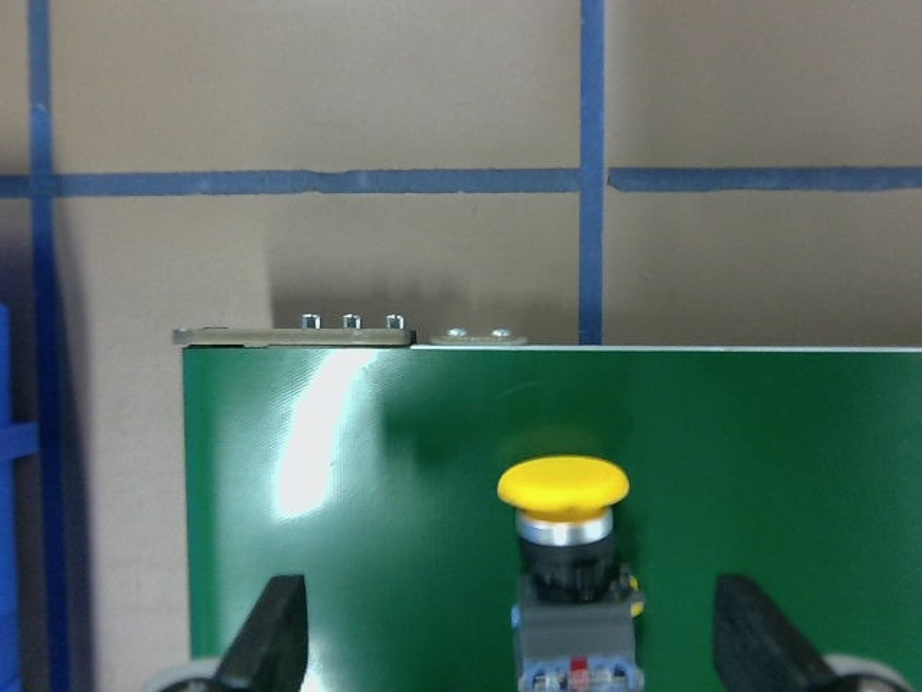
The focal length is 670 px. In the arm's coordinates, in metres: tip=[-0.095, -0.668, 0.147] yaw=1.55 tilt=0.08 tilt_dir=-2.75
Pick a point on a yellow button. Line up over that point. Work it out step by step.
Yellow button: at (555, 489)
Spot straight below the gripper: (507, 508)
Gap right in the picture ≈ 0.016 m
Gap up in the picture ≈ 0.008 m
Picture right, in the arm's axes = (cos(yaw), sin(yaw)) = (cos(1.55), sin(1.55)) = (0.021, 1.000)
Picture up, in the arm's axes = (-sin(yaw), cos(yaw)) = (-1.000, 0.021)
Move = gap right · picture right + gap up · picture up = 0.016 · (0.021, 1.000) + 0.008 · (-1.000, 0.021) = (-0.008, 0.016) m
New position = tip + move = (-0.095, -0.668) + (-0.008, 0.016) = (-0.103, -0.652) m
Distance to move = √((-0.008)² + 0.016²) = 0.018 m
Lined up to begin with (within 0.02 m)? 0.018 < 0.02, so yes
